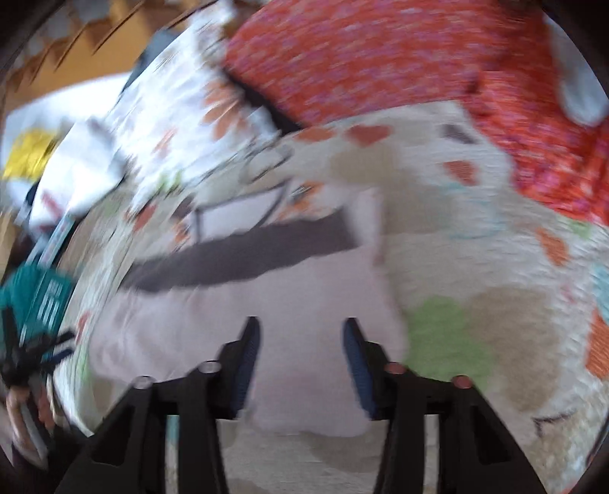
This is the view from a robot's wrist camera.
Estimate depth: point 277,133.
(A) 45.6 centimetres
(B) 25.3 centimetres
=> (A) 45.6 centimetres
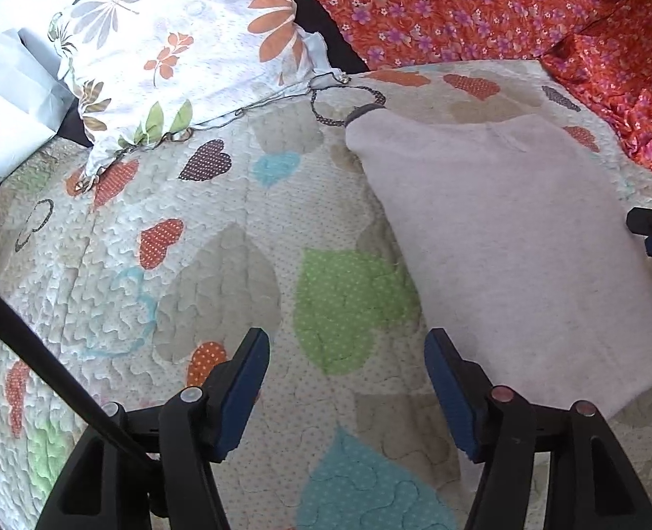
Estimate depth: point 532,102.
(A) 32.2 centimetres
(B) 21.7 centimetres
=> (A) 32.2 centimetres
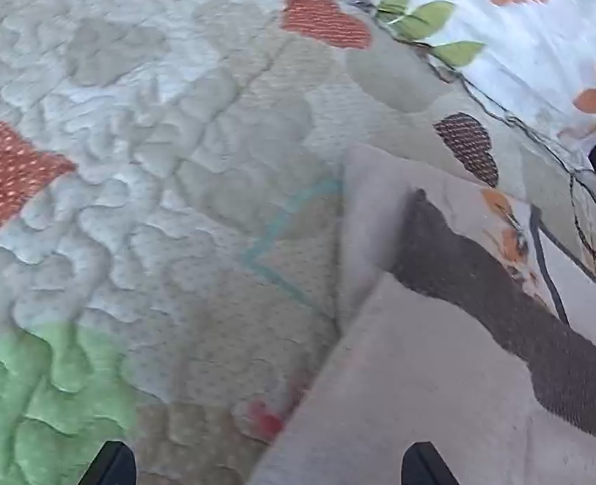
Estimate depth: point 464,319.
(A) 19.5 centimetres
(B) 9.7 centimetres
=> (A) 19.5 centimetres
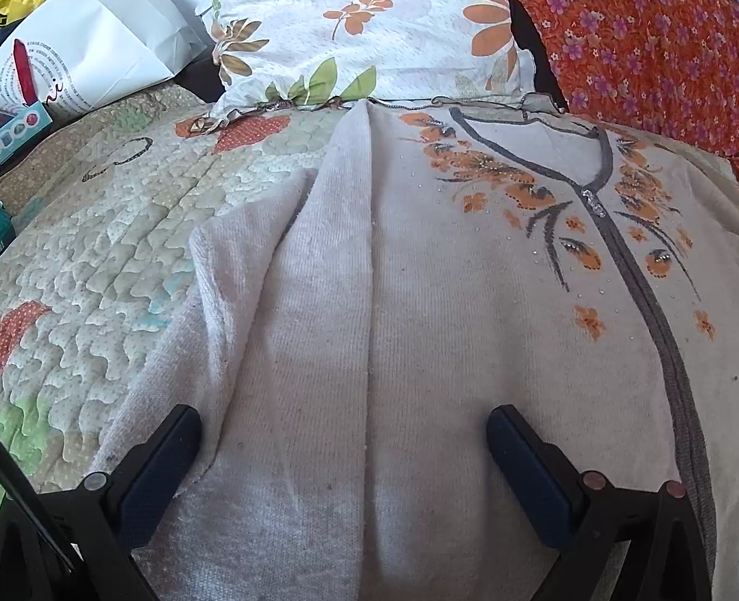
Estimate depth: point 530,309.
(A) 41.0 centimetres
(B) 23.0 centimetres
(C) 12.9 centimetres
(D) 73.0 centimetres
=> (C) 12.9 centimetres
